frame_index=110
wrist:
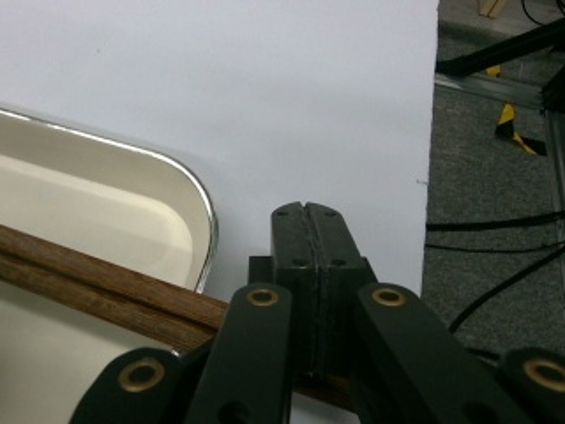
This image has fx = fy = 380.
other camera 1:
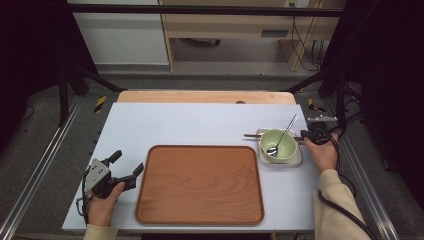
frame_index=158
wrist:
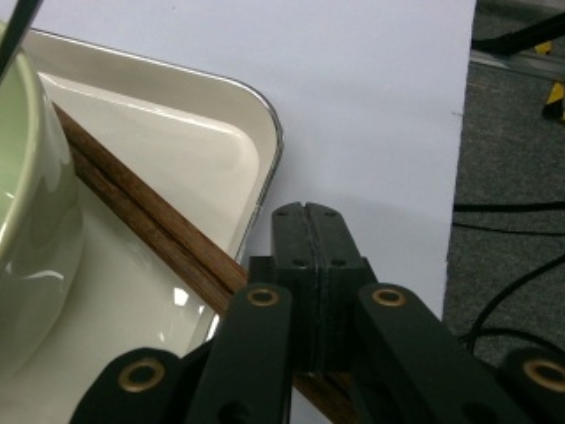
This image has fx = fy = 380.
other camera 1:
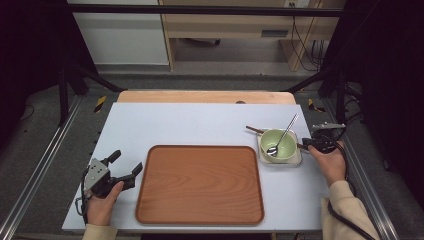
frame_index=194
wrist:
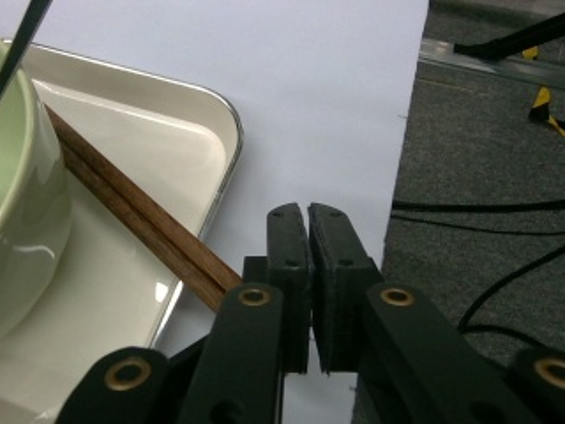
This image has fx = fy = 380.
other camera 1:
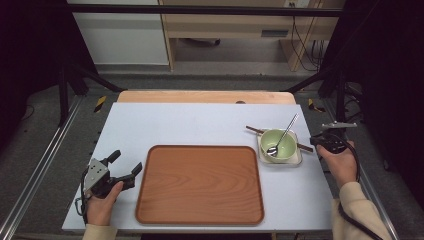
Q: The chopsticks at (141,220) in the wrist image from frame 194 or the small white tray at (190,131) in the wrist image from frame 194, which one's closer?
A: chopsticks
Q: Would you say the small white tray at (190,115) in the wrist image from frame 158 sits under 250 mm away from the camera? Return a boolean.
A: True
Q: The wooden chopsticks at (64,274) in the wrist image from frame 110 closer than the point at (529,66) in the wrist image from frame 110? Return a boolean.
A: True
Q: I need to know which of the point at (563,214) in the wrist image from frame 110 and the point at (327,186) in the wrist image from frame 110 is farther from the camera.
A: point at (563,214) in the wrist image from frame 110
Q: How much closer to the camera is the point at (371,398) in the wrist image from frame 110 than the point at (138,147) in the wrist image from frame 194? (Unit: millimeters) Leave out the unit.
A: 103
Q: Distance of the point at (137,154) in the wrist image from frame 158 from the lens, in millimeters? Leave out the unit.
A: 149
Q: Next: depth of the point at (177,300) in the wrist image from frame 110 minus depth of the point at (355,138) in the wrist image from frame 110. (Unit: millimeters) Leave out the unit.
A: -71
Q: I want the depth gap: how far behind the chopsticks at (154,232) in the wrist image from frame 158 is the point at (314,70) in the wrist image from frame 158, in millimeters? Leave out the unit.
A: 58
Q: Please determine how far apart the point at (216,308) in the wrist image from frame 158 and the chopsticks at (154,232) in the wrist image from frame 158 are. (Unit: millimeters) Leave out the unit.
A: 32
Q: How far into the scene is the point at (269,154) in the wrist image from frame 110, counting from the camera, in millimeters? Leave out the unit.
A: 145
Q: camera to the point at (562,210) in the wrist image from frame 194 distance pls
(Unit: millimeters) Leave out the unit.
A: 868
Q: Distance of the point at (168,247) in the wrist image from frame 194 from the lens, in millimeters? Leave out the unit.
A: 130
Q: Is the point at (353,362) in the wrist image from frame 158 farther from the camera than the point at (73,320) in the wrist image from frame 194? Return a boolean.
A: False
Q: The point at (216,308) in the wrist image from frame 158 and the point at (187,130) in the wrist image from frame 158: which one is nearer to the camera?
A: point at (216,308) in the wrist image from frame 158
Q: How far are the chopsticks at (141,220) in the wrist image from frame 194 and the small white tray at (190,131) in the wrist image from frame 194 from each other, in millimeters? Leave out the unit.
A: 56
